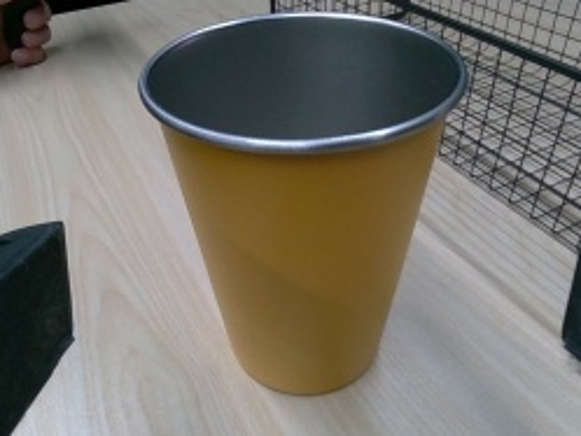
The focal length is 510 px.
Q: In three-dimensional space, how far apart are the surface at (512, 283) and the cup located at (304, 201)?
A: 14.5 cm
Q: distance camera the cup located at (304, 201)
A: 11.8 cm
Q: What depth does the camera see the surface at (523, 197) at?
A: 26.8 cm
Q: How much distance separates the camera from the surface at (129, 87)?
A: 38.8 cm
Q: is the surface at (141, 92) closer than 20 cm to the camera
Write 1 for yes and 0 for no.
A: 1
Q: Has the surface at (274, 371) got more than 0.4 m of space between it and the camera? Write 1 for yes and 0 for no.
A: 0
